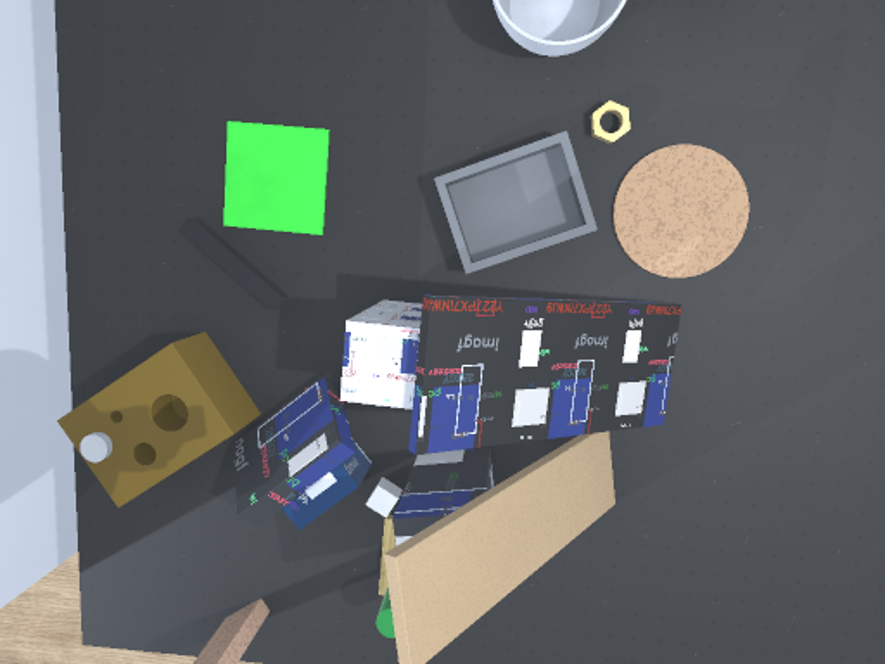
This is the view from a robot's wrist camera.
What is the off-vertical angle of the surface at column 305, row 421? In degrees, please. 35 degrees.
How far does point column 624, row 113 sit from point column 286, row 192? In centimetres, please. 26cm.
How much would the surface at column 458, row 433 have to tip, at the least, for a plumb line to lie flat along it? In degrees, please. 52 degrees.
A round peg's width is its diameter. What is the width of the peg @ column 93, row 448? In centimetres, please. 2cm.
